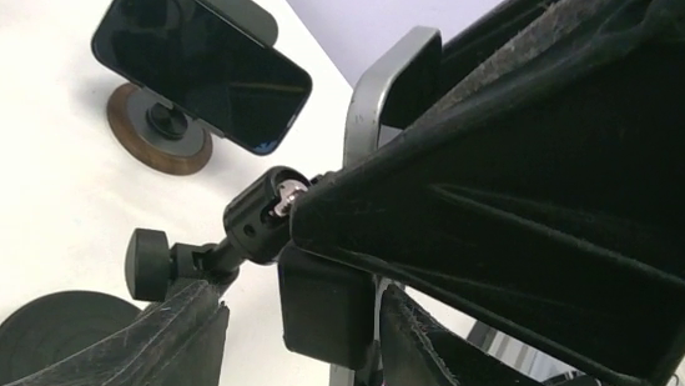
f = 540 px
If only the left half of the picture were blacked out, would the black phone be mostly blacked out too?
Yes.

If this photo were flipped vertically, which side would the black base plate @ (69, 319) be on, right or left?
Left.

